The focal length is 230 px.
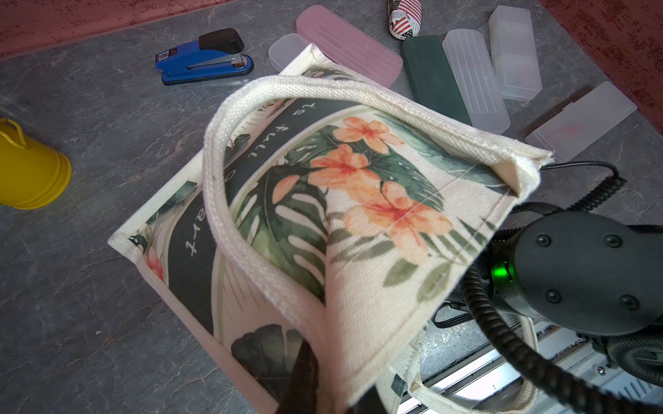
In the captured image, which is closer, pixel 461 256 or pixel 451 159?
pixel 461 256

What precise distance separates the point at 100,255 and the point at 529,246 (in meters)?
0.47

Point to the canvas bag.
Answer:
(358, 214)

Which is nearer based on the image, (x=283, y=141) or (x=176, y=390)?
(x=283, y=141)

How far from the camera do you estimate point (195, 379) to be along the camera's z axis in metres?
0.28

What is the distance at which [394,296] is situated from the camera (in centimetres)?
7.8

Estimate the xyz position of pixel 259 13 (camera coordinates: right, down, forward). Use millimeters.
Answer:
(-140, -366, 472)

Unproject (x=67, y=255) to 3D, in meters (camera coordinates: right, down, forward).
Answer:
(-0.362, 0.064, 0.321)

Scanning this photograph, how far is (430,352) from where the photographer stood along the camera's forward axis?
0.31 metres

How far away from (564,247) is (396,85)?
382mm

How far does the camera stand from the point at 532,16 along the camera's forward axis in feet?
1.66

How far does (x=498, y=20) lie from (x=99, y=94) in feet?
2.47

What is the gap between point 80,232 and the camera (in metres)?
0.33

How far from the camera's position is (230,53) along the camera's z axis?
389 millimetres

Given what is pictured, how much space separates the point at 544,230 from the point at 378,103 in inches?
4.69

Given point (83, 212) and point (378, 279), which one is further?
point (83, 212)

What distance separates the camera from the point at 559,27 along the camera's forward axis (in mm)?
499

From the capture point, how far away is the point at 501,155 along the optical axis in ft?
0.37
